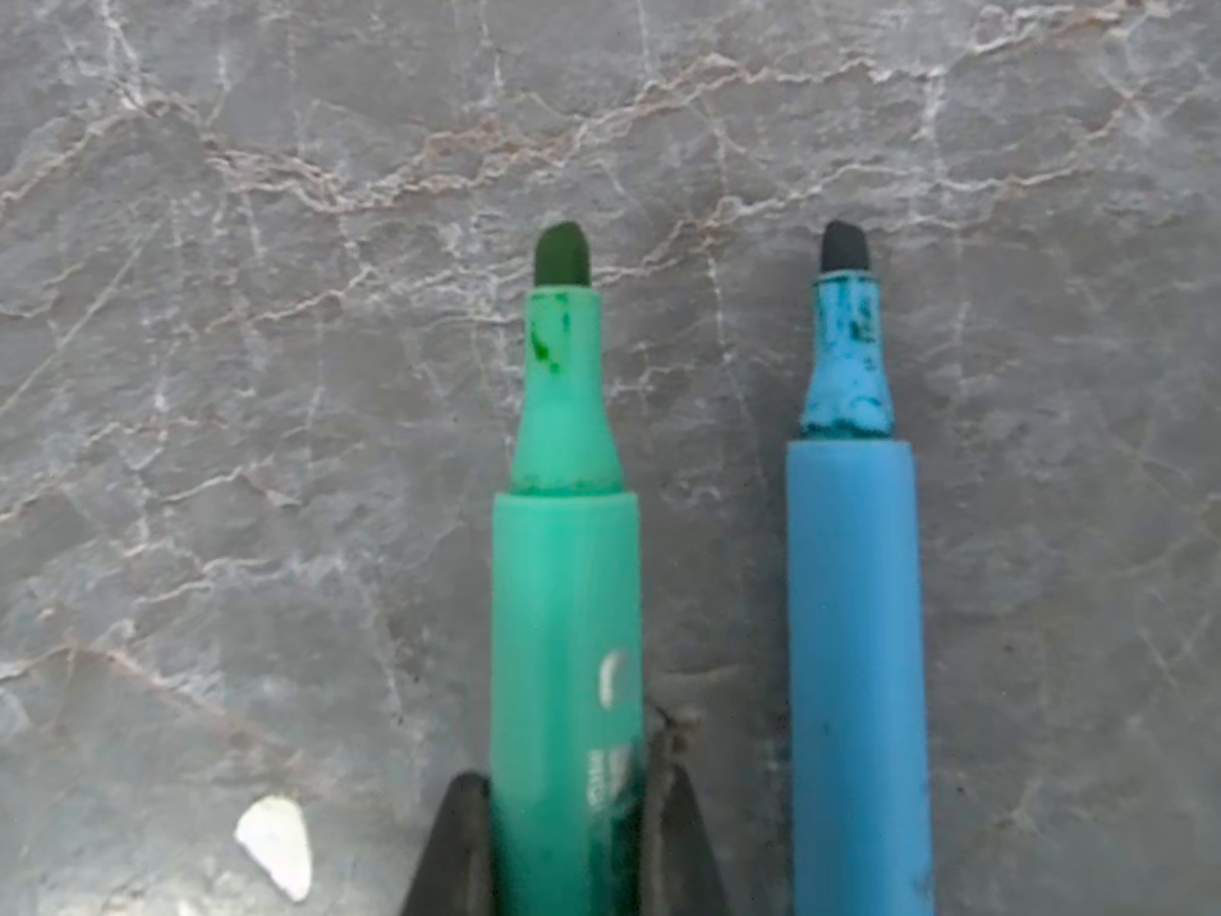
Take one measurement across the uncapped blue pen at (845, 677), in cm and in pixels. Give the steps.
Real size ≈ 1.5 cm
Edges: (788, 680), (925, 675)
Size in pixels = √((925 - 788)² + (680 - 675)²) = 137 px
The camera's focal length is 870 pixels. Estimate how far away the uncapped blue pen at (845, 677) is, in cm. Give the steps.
Distance from the camera = focal length · real size / size in pixels = 870 · 1.5 / 137 = 9.5 cm
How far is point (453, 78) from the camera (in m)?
0.124
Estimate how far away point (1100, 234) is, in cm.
11.5
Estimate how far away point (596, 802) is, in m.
0.081
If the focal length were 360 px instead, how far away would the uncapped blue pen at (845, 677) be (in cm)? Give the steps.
Distance from the camera = focal length · real size / size in pixels = 360 · 1.5 / 137 = 3.9 cm
